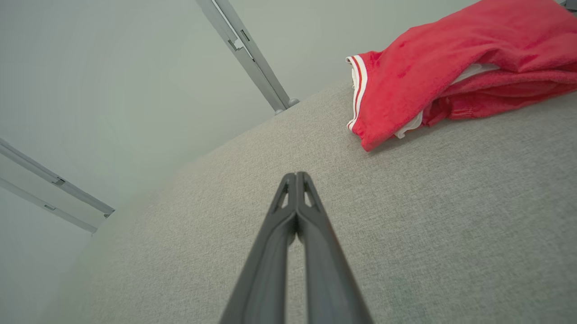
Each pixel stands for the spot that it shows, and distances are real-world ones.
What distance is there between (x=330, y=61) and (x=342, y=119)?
1.550ft

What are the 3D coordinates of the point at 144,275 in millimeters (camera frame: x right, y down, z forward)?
(-205, 166, 315)

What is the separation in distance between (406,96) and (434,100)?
0.102 feet

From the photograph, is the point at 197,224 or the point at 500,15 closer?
the point at 500,15

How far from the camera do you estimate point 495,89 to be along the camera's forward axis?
185mm

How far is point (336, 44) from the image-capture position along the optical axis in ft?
2.189

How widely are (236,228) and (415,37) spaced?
0.301 metres

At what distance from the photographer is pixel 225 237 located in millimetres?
272

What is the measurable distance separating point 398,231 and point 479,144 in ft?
0.339

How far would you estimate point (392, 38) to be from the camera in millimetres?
664

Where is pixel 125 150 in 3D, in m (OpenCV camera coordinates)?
(-0.631, -0.039, 0.858)

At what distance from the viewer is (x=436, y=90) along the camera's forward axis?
186 millimetres

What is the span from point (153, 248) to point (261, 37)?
1.974 feet

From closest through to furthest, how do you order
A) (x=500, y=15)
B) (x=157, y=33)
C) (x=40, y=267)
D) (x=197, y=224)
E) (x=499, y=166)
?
(x=499, y=166)
(x=500, y=15)
(x=197, y=224)
(x=157, y=33)
(x=40, y=267)

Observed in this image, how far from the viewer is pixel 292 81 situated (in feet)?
2.418

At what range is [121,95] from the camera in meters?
0.724

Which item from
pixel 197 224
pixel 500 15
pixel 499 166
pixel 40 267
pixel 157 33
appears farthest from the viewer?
pixel 40 267

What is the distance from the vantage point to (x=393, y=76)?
232mm

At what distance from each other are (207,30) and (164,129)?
383 millimetres

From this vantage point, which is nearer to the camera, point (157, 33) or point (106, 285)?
point (106, 285)

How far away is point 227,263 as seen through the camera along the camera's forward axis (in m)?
0.244

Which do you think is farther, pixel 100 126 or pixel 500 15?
pixel 100 126

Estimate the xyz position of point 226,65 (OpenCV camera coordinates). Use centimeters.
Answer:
(-18.5, -29.6, 68.4)
